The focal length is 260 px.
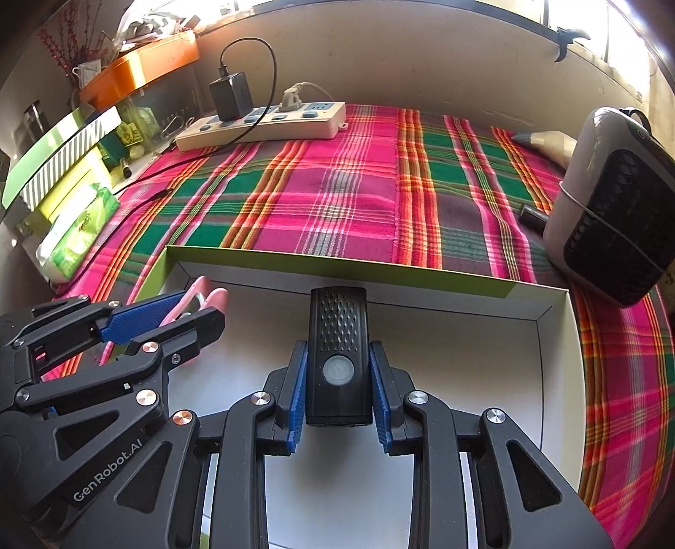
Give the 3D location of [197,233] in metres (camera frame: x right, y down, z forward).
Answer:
(-0.115, -0.042, 0.192)

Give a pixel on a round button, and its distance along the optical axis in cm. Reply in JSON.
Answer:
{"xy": [338, 371], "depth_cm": 10.1}

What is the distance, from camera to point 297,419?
3.09 inches

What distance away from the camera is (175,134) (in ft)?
1.234

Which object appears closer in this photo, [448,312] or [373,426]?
[373,426]

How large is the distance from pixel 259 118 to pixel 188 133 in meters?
0.135

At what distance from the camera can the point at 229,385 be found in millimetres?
122

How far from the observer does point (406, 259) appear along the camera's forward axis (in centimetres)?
15.9

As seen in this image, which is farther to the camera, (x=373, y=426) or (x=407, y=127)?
(x=407, y=127)

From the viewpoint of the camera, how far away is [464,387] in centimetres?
11.1

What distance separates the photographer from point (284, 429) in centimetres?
6.9

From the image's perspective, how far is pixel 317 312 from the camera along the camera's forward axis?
118 millimetres

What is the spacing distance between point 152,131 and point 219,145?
20.9cm

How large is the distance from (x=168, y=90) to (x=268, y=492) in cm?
59.4

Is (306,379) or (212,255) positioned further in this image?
(212,255)

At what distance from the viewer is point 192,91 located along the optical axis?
1.206 ft

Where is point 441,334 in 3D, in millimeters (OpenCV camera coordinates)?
(56, 27, 128)

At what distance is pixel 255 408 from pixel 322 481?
59 mm
